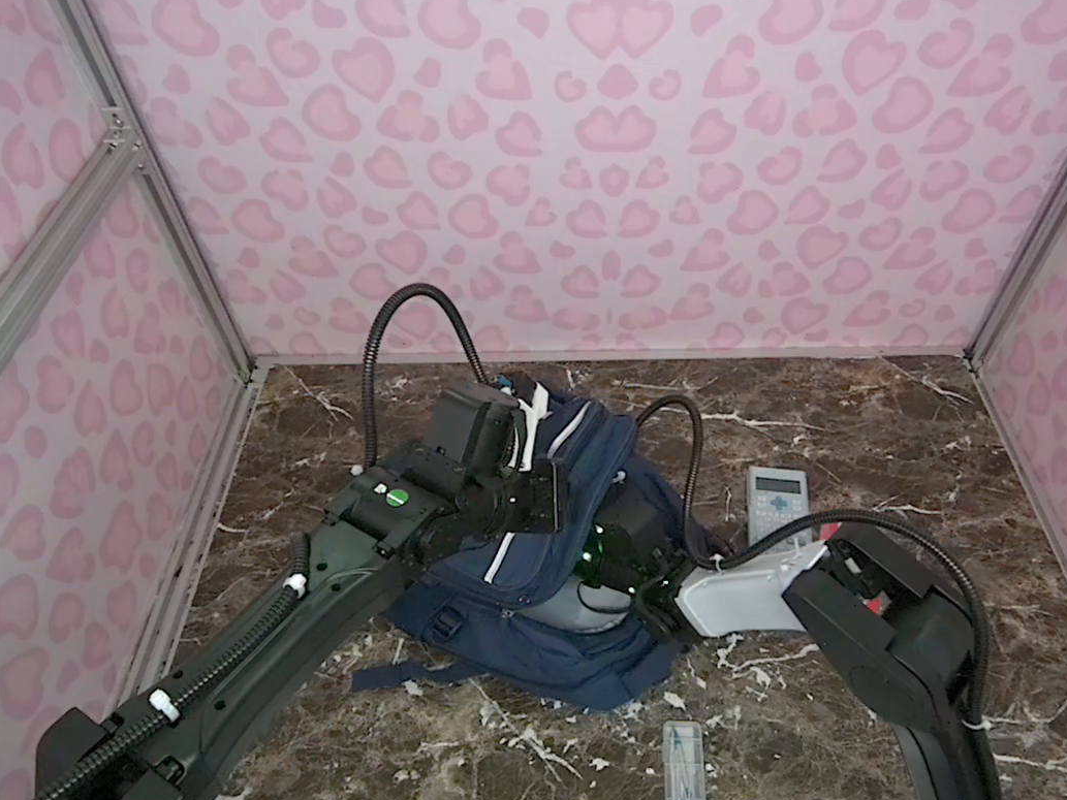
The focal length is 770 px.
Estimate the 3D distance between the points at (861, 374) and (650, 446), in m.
0.372
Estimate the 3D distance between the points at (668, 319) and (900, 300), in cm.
35.7
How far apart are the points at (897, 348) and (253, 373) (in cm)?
104.8
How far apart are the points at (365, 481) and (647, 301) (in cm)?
72.4
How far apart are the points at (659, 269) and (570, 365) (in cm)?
20.6
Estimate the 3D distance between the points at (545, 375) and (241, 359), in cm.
49.5
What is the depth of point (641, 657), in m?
0.855
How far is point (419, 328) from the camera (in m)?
1.233
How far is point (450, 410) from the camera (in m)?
0.581
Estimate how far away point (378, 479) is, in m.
0.559
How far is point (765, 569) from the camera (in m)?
0.635
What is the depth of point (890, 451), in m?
1.111
